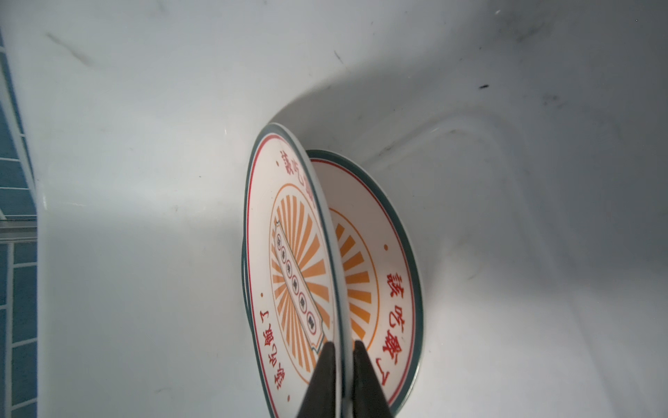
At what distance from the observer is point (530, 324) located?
0.095m

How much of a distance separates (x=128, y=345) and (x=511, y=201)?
248 mm

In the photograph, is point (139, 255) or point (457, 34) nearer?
point (457, 34)

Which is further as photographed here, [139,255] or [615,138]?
[139,255]

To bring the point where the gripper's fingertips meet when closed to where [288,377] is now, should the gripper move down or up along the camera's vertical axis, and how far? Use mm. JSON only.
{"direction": "down", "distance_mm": 47}

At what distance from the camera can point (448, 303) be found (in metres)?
0.116

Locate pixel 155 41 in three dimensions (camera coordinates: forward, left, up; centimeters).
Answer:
(8.7, 6.8, 6.1)

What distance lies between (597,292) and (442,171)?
2.73 inches

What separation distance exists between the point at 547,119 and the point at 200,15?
0.433ft

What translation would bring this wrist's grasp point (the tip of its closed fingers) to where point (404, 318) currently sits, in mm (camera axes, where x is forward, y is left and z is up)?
(20, -33, 5)

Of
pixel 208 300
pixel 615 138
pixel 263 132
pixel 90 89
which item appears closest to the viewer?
pixel 615 138

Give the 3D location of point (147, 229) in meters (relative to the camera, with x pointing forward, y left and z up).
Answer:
(0.188, 0.153, -0.009)

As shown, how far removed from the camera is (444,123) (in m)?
0.115

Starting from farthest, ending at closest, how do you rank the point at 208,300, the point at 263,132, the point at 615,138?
the point at 208,300 → the point at 263,132 → the point at 615,138

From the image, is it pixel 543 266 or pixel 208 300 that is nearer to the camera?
pixel 543 266

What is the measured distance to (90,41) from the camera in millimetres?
84

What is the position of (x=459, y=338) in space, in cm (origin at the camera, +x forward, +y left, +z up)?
(11.3, -5.8, -5.4)

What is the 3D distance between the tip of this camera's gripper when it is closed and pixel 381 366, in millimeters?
40

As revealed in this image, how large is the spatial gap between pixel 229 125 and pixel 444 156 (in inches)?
4.67

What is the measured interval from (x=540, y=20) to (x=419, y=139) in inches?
2.26

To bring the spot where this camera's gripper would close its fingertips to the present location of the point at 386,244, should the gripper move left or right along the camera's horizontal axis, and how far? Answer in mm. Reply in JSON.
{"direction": "right", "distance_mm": 25}

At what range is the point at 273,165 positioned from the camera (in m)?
0.138

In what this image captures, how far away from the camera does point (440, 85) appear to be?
0.112 m

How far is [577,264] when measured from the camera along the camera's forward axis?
86 millimetres

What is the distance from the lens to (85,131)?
0.118 m

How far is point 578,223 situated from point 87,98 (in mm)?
204

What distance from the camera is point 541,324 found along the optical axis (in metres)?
0.093
